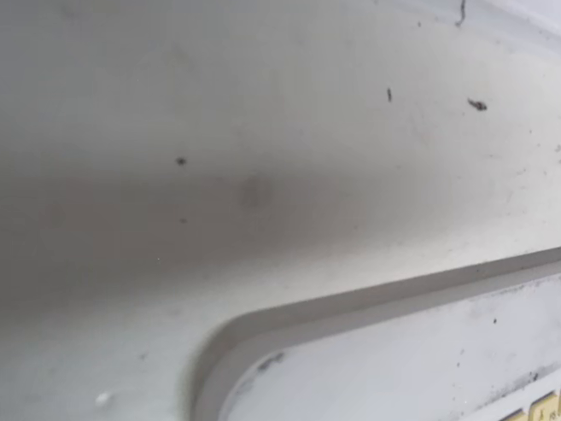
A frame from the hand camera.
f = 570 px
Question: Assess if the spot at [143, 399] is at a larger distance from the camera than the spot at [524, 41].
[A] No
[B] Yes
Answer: [A]

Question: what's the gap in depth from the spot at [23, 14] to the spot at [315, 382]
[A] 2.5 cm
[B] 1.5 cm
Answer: [A]

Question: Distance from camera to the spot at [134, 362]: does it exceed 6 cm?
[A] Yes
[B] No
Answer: [A]

